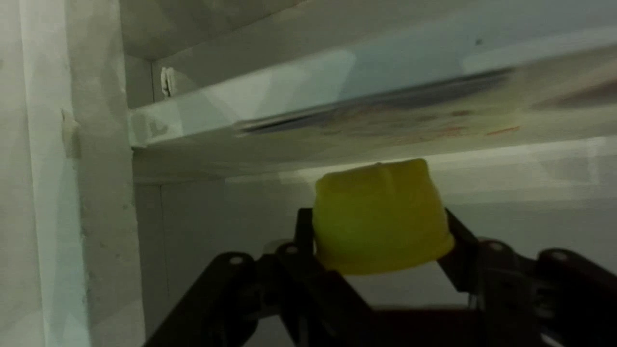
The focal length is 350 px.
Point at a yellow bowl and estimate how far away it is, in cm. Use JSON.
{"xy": [381, 221], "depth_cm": 12.4}
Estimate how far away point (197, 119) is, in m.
0.160
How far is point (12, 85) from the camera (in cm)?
17.4
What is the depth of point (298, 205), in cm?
60.5
